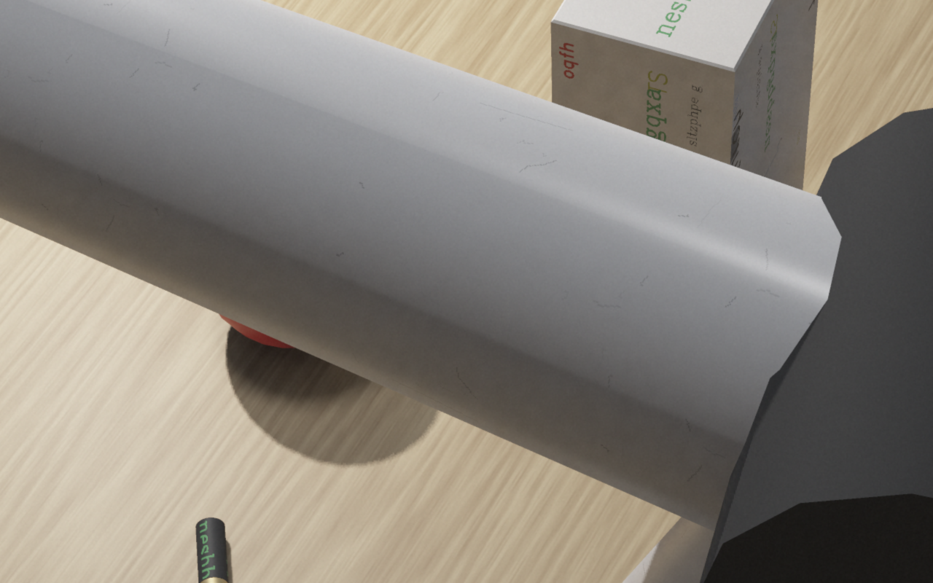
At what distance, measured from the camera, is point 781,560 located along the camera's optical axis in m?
0.448

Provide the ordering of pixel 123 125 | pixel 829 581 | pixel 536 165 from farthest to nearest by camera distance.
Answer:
pixel 123 125 → pixel 536 165 → pixel 829 581

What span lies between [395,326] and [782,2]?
44.4cm

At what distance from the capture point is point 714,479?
485mm

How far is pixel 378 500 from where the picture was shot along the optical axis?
3.236 ft

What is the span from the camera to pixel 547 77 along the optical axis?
3.714ft

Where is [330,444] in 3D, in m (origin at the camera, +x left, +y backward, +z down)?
(0.050, -1.005, 0.056)

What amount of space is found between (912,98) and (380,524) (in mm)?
300

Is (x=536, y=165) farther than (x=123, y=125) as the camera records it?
No

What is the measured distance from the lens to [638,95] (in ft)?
3.043

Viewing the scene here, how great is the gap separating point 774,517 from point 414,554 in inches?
21.13

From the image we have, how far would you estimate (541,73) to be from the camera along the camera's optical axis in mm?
1134

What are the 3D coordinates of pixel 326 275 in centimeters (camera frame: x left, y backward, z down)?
(2.7, -52.8, -0.3)

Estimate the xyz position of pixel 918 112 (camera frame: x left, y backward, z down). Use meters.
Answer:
(-0.081, -0.493, -0.032)

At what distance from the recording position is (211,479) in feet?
3.266

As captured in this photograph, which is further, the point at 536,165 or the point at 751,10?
the point at 751,10

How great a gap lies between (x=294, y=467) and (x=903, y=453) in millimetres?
581

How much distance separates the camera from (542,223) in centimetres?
50.3

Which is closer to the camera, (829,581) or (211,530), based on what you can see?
(829,581)

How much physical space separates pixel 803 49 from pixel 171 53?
471 mm

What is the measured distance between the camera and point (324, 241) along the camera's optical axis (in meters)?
0.528

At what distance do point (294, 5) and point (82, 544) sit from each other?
29.2cm

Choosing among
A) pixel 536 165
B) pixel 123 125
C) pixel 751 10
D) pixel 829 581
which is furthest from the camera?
pixel 751 10
